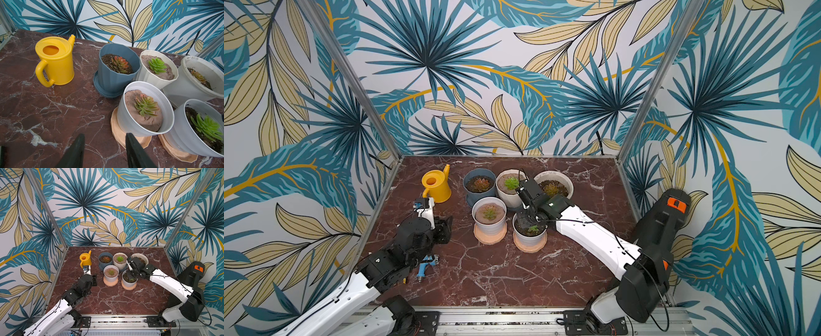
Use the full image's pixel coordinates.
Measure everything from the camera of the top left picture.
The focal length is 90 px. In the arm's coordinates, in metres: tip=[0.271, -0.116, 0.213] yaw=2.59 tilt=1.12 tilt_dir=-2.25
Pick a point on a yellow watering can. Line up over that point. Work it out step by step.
Yellow watering can: pixel (55, 64)
Where the gripper would land: (86, 150)
Offset right in the image: about -0.115 m
Offset up in the image: about 0.184 m
Image right, in the arm's axes = (cos(yaw), sin(yaw)) = (cos(2.59), sin(2.59)) = (-0.852, 0.524)
Image up, in the arm's axes = (-sin(yaw), cos(yaw)) = (-0.524, -0.852)
Move = offset right * image right + offset up * image up = -0.115 * (-0.852, 0.524) + 0.184 * (-0.524, -0.852) = (0.002, -0.217) m
Goal = tip + move = (0.271, -0.116) + (0.002, -0.217) = (0.273, -0.333) m
Length of the move = sqrt(0.002^2 + (-0.217)^2) = 0.217 m
Already lined up (within 0.02 m)? 0.217 >= 0.02, so no
